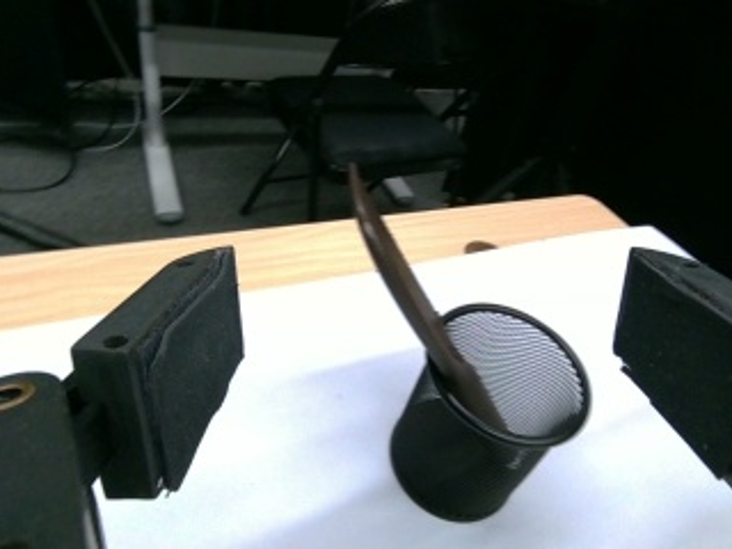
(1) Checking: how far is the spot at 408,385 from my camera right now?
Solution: 356 millimetres.
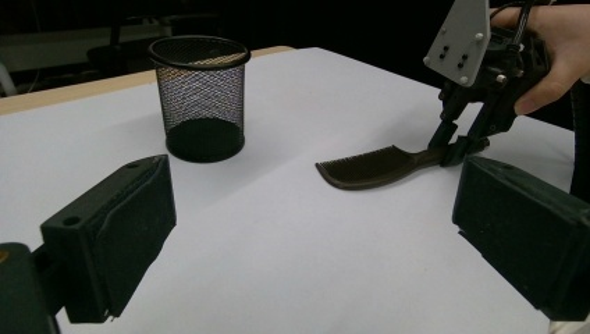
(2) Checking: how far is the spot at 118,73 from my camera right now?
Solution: 1003 millimetres.
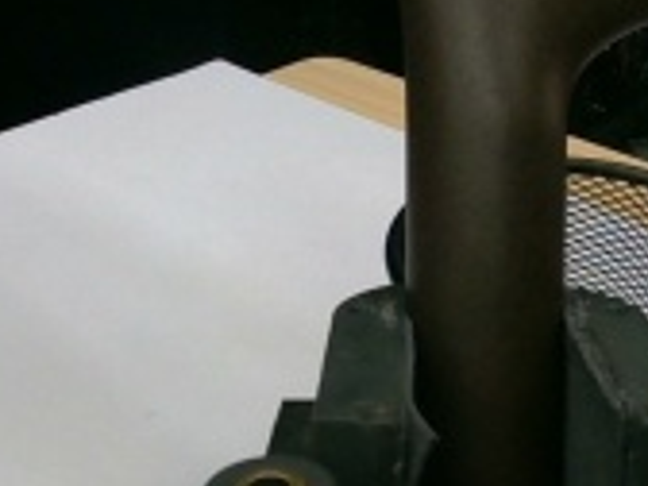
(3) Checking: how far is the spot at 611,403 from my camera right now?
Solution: 66 millimetres.
